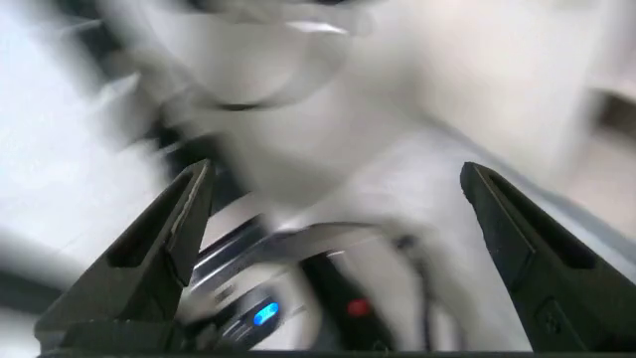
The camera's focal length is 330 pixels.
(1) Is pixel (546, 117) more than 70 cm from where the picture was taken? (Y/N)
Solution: N
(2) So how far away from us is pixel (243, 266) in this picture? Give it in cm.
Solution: roughly 47.0 cm
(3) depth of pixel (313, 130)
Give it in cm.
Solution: roughly 89.3 cm
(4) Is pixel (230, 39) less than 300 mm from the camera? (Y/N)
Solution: N
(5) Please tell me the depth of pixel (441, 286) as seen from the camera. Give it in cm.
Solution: roughly 76.2 cm
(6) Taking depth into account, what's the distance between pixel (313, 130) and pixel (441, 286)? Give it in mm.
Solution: roughly 509 mm
